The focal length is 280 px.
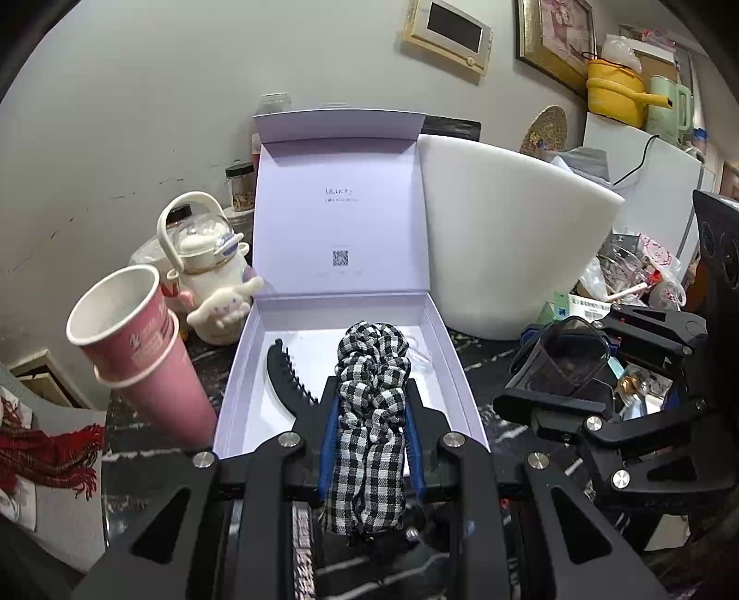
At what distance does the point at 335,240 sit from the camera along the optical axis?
1.122 feet

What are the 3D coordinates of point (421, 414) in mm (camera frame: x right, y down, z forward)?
(19, 35, 93)

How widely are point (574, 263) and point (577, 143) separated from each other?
2.646 feet

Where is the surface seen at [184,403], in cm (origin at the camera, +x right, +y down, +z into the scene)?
(-15.2, 7.5, 19.0)

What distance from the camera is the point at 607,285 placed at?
378 millimetres

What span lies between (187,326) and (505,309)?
1.431ft

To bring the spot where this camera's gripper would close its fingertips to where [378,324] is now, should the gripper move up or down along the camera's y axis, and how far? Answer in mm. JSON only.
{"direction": "up", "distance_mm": 29}

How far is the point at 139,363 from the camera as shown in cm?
14.0

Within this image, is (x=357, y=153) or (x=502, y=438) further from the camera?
(x=357, y=153)

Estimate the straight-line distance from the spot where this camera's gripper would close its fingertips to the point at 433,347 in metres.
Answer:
0.222

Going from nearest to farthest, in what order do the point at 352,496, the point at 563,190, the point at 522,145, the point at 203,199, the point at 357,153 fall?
the point at 352,496 → the point at 563,190 → the point at 203,199 → the point at 357,153 → the point at 522,145

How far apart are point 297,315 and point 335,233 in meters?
0.115

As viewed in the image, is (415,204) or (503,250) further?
(415,204)

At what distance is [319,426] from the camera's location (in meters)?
0.086

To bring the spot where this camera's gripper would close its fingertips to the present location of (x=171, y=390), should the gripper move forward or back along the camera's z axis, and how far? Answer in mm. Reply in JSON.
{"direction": "forward", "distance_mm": 41}

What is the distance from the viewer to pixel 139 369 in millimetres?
141

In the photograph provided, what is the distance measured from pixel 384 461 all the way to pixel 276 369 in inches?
9.25

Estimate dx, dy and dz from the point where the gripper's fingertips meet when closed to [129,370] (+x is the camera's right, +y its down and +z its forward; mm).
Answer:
(-158, 4, 5)

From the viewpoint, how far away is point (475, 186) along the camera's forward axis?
29.0 cm

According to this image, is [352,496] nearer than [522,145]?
Yes

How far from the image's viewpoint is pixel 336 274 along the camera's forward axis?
343 millimetres

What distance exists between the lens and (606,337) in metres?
0.115

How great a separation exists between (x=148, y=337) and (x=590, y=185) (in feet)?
1.380

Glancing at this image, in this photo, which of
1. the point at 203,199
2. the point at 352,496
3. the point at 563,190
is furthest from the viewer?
the point at 203,199

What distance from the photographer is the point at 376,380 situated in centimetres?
10.7

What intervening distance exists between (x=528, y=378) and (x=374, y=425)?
7.3cm

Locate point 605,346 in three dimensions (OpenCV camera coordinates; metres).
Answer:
(0.125, 0.018, 0.110)
